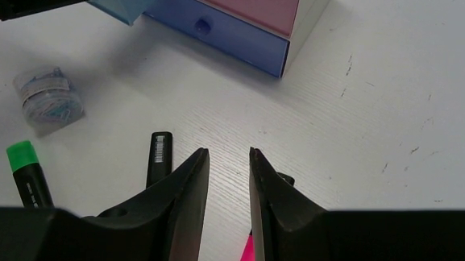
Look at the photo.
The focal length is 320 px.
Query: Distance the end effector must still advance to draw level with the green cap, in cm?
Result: Around 10.6 cm
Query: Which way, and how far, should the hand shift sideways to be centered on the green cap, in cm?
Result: Left by 23.9 cm
